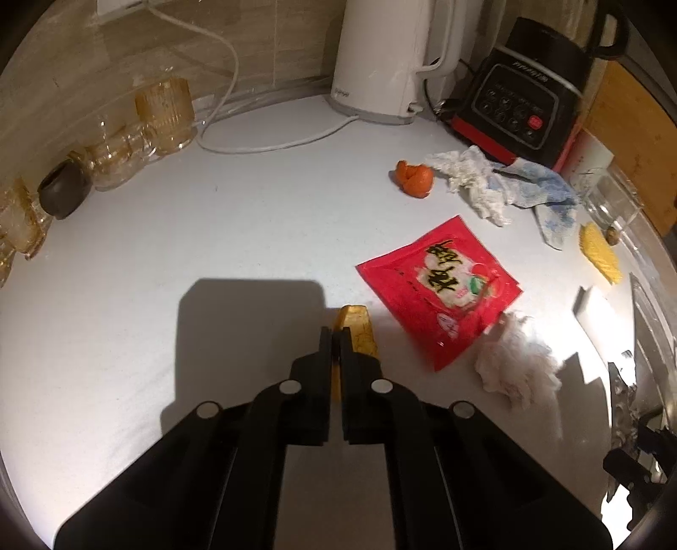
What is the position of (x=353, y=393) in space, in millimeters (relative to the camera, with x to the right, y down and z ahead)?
(6, 37, 77)

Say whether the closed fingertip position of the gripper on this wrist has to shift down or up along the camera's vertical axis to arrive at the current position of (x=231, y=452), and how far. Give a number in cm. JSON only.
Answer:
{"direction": "down", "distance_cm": 1.8}

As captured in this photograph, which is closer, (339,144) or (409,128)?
(339,144)

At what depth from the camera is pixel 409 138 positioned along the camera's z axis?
12.60 inches

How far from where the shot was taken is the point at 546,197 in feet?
0.794

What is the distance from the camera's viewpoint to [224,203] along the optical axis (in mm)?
211

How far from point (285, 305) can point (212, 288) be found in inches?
2.11

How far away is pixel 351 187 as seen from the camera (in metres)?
0.236

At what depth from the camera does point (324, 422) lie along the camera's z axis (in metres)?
0.067

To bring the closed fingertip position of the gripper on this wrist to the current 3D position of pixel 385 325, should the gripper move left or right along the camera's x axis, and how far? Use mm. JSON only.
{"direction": "right", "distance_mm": 32}

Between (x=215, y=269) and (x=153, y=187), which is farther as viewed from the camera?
(x=153, y=187)

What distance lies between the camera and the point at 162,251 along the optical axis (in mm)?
176

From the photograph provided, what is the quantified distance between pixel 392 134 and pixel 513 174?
181mm

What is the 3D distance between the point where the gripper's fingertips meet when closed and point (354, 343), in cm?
1.3

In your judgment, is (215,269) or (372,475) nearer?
(372,475)

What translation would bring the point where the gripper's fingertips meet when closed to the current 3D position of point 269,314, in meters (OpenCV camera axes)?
(-0.040, -0.010, 0.028)

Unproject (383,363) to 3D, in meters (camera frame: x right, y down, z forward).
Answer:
(0.029, 0.052, 0.147)

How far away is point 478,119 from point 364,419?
1.380 feet

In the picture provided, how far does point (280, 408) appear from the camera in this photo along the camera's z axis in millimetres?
67

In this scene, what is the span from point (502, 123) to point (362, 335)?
36.7 centimetres

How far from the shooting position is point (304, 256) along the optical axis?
0.186 m

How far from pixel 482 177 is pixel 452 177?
0.118 feet

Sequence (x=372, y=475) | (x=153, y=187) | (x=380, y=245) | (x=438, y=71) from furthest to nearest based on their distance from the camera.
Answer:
(x=438, y=71) → (x=153, y=187) → (x=380, y=245) → (x=372, y=475)

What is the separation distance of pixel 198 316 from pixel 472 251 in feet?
0.710

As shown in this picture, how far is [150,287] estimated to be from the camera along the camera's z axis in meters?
0.158

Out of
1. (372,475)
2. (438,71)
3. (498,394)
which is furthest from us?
(438,71)

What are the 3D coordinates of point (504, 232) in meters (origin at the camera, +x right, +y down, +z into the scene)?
(0.179, -0.046, 0.230)
